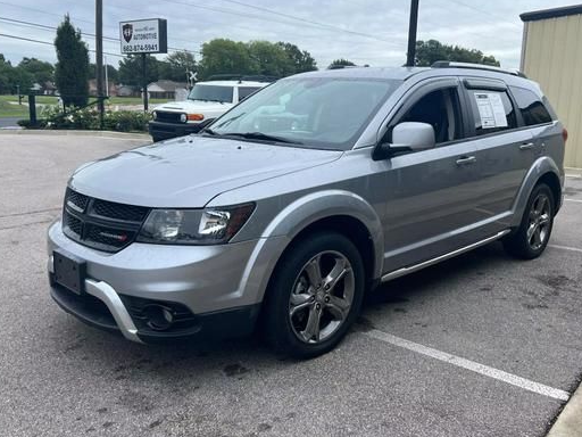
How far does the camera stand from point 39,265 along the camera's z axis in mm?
5398

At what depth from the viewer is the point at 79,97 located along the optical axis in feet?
79.1

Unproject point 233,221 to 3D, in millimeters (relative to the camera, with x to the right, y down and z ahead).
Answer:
(-300, 14, 3116)

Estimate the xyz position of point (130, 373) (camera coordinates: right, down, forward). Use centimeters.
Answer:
(-92, 89, 344)

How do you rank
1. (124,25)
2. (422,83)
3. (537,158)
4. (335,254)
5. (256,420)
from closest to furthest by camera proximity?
(256,420)
(335,254)
(422,83)
(537,158)
(124,25)

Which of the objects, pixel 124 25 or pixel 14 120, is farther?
pixel 14 120

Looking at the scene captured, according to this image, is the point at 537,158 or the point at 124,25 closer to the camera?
the point at 537,158

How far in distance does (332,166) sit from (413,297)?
163cm

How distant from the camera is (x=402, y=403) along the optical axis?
311 centimetres

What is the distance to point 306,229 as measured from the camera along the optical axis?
3.47m

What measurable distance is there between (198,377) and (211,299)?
0.59 m

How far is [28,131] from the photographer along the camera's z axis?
19.9m

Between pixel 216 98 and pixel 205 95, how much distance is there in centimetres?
41

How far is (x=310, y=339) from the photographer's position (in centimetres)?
358

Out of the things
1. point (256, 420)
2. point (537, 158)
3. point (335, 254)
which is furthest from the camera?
point (537, 158)

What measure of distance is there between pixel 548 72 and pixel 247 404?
1239cm

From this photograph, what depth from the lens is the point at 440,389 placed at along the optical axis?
3.26m

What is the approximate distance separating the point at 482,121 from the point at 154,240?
10.1 ft

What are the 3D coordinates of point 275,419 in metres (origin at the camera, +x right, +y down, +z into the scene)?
(-0.08, 1.00, 2.98)

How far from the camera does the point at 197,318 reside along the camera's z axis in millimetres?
3107

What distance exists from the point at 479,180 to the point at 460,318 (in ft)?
3.85

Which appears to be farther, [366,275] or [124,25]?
[124,25]

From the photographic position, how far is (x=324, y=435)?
9.30ft
